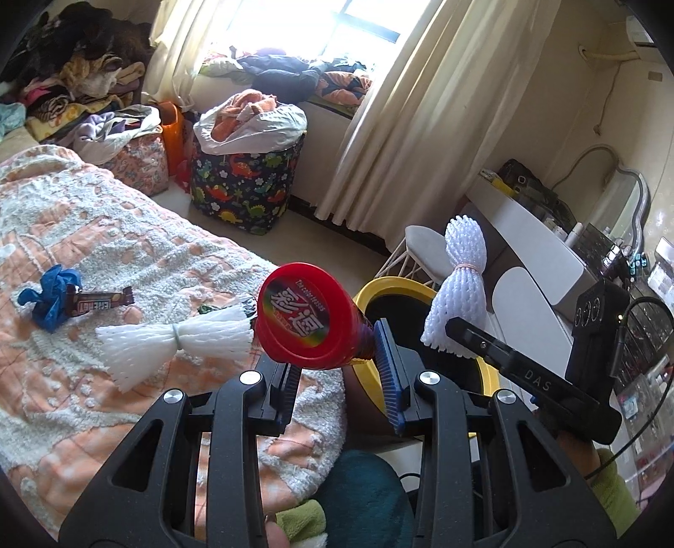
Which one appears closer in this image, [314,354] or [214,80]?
[314,354]

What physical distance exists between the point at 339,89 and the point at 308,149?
0.376 m

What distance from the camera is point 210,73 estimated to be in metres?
1.098

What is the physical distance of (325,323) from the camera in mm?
72

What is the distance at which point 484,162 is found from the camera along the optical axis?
1103mm

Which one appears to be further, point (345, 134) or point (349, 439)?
point (345, 134)

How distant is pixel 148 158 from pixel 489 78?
1.687m

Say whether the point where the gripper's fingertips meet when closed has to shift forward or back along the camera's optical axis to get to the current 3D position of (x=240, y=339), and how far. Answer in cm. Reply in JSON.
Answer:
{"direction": "forward", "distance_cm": 7.6}

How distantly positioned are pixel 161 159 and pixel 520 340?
1.687 meters

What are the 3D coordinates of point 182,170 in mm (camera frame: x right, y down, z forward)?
(-912, -576, 1260)

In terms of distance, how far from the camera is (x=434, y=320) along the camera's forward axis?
21.1 centimetres

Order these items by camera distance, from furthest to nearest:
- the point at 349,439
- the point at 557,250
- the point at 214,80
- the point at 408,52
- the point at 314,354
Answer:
the point at 214,80, the point at 408,52, the point at 557,250, the point at 349,439, the point at 314,354

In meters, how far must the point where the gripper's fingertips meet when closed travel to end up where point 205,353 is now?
0.133

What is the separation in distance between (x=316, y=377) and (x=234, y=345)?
102mm

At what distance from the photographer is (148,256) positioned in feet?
0.832

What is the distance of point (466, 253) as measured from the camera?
0.230 metres

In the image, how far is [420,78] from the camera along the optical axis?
0.902 metres

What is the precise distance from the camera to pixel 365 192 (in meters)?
1.260

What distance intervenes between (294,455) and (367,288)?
0.759 ft

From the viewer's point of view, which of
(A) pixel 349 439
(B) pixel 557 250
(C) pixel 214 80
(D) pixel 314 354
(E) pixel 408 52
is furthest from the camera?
(C) pixel 214 80

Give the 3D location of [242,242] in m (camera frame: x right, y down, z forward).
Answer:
(-0.437, -0.123, 1.153)

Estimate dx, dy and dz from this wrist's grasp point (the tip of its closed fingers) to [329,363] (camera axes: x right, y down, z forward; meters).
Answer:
(-0.002, -0.007, -0.057)

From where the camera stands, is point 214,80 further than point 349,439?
Yes

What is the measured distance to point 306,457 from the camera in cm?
18.6

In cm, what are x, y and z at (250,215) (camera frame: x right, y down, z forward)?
(-39.3, -24.3, 113.1)

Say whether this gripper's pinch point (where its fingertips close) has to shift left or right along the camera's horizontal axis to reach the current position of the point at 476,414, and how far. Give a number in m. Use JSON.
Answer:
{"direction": "right", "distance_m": 0.045}

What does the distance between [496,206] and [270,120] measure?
0.993 metres
